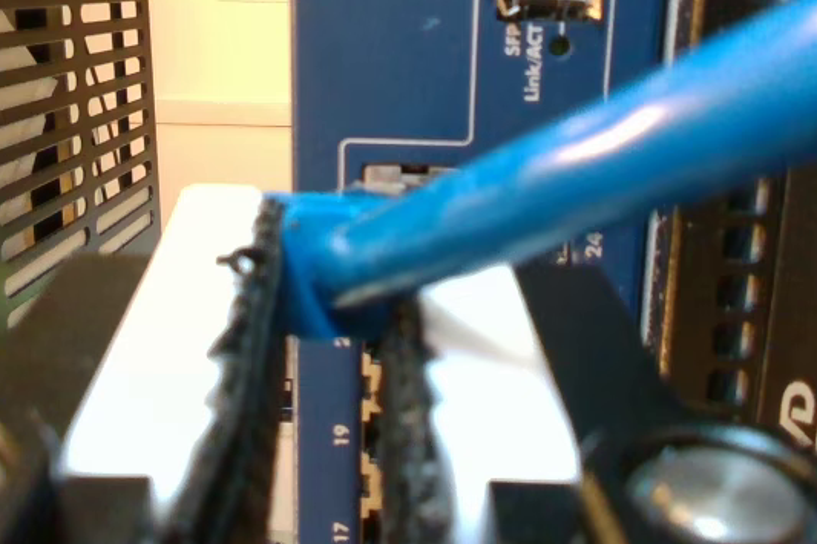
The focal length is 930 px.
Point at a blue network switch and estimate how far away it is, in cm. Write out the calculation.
Pixel: (413, 72)
Endpoints: (295, 24), (662, 24)
Apparent size = 662 - 295 = 367 px
Physical size ~ 4.3 cm
Distance from the camera = focal length * physical size / apparent size = 930 * 4.3 / 367 = 10.9 cm
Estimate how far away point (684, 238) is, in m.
0.103
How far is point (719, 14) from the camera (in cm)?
9.7
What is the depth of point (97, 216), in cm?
45.3
